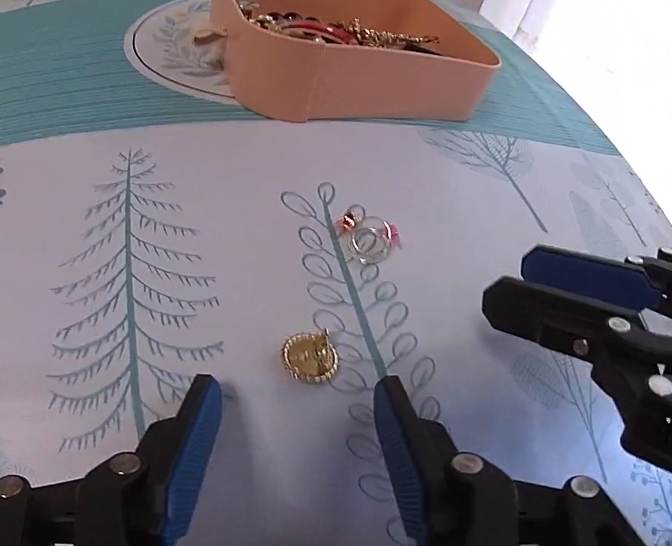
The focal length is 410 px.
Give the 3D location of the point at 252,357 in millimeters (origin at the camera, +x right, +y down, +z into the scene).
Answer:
(-28, 29, 135)

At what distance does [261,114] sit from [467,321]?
147 millimetres

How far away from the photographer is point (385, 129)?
227 mm

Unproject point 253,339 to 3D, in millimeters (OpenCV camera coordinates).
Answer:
(-28, 23, 139)

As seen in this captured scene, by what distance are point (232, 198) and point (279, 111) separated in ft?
0.210

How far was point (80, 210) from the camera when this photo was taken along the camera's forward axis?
0.483 ft

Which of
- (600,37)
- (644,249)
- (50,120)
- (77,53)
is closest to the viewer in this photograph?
(50,120)

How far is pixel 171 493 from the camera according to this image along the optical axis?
0.217ft

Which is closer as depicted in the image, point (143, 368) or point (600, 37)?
point (143, 368)

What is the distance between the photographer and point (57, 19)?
236mm

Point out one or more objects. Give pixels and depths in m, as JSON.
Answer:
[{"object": "round gold brooch", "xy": [309, 359], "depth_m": 0.136}, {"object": "pink box", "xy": [356, 73], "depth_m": 0.197}, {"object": "tree-print bedspread", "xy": [41, 254], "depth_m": 0.132}]

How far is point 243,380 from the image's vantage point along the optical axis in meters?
0.130

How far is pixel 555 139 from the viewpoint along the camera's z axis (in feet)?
0.960

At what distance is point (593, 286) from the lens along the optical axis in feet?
0.445

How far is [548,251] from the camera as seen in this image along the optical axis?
0.146 meters

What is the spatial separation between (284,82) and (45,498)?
196mm

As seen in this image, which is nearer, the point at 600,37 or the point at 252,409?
the point at 252,409

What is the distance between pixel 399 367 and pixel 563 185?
0.649ft
